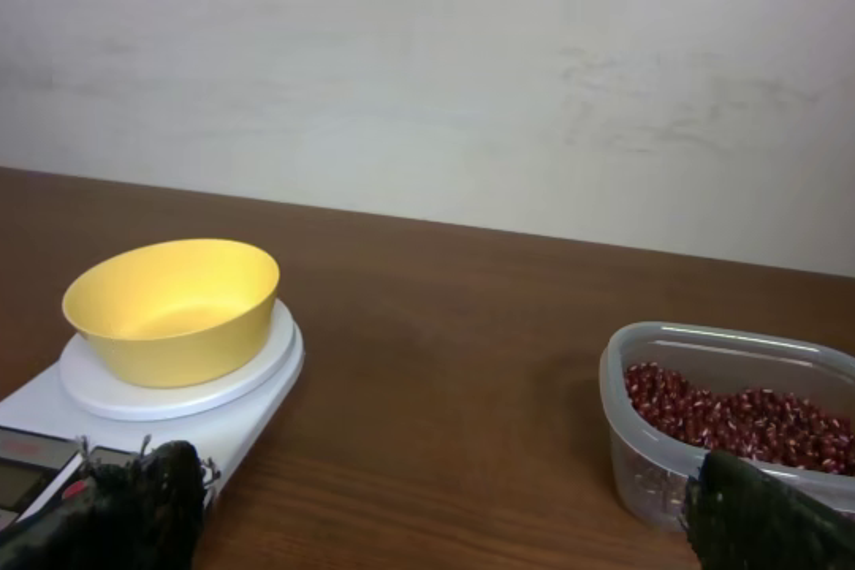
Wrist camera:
In the left-right direction, the bowl located at x=167, y=307 is displaced from the claw by 203 millimeters left.
The remaining forward travel before the fingers are even with the scale located at x=16, y=459 is 134 millimeters.
From the viewpoint of this photo, the bowl located at x=167, y=307 is 359 millimeters away.
